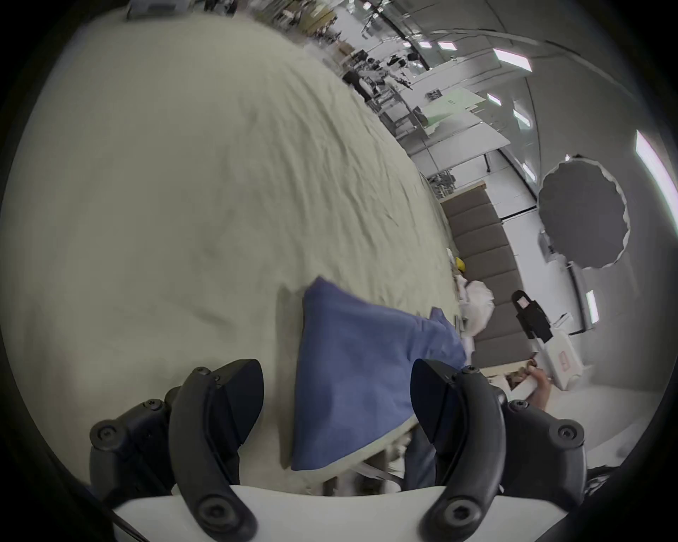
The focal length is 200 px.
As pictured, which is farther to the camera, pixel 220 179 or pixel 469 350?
pixel 469 350

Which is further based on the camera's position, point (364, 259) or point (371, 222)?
point (371, 222)

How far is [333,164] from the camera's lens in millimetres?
257

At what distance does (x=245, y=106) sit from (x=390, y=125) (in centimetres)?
507.5

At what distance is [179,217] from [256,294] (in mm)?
72

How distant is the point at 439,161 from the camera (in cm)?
251.0

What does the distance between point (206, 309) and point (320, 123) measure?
329 millimetres

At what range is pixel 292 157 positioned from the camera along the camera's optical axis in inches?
7.62

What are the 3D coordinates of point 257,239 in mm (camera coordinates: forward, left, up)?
(137, 59, 23)

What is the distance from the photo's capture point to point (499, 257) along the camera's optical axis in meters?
0.895

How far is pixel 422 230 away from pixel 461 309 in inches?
18.77

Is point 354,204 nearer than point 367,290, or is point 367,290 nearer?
point 367,290

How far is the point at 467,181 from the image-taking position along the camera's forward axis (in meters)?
6.680

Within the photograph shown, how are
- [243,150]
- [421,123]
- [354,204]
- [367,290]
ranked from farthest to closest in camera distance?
[421,123], [354,204], [367,290], [243,150]

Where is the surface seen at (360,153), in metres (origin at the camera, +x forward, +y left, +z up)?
(0.363, -0.044, 0.241)

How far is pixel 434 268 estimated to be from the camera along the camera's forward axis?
0.535m

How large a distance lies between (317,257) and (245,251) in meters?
0.069

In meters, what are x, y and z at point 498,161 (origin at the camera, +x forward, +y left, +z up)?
(5.679, -6.519, 4.513)

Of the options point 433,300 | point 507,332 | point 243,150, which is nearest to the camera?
point 243,150

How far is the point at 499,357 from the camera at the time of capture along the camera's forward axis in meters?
0.742

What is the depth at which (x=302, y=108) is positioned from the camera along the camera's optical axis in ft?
0.819

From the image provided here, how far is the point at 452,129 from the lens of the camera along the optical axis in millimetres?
2598

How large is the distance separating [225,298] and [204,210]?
2.38 inches
